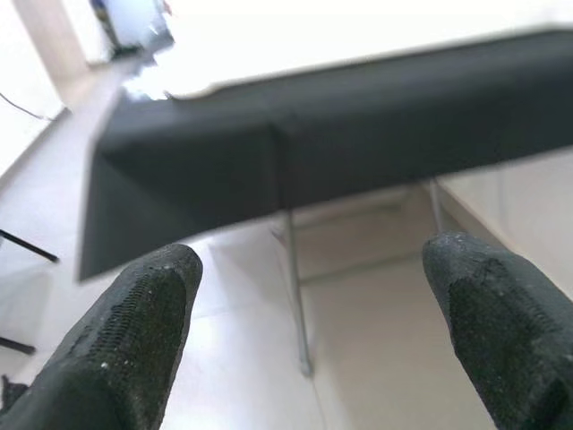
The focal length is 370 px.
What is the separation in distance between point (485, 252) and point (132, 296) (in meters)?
0.07

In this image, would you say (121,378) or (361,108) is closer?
(121,378)

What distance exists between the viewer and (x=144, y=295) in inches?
2.83

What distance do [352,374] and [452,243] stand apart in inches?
34.88

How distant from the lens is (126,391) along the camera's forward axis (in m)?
0.06

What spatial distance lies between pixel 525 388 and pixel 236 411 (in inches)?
35.28

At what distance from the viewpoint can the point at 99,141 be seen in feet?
0.97

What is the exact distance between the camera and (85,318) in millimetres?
66

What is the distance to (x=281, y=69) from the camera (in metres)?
0.39

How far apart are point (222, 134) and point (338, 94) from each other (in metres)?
0.12

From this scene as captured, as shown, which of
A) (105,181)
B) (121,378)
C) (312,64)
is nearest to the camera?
(121,378)

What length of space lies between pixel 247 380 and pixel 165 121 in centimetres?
75.3

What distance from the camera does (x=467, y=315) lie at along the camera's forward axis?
0.08 metres

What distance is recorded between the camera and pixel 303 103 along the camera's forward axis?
1.122 ft

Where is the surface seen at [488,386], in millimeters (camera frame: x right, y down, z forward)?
(39, 34, 72)

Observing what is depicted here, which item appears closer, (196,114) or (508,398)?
(508,398)

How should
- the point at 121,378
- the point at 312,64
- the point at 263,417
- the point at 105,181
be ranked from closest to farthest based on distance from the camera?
1. the point at 121,378
2. the point at 105,181
3. the point at 312,64
4. the point at 263,417

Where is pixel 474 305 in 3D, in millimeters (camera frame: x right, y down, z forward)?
(38, 19, 75)

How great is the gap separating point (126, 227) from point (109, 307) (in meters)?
0.27

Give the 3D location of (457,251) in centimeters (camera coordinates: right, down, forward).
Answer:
(3.9, 0.8, 8.5)

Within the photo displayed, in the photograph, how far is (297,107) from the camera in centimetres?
33.7

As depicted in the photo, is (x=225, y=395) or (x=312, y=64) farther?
(x=225, y=395)

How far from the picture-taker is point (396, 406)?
812 millimetres
